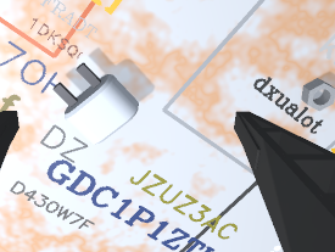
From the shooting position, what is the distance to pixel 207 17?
243 mm

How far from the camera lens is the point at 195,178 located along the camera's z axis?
308 mm

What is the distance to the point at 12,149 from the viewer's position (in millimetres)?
277

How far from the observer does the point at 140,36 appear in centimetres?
24.4

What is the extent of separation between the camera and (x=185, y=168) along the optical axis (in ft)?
0.992
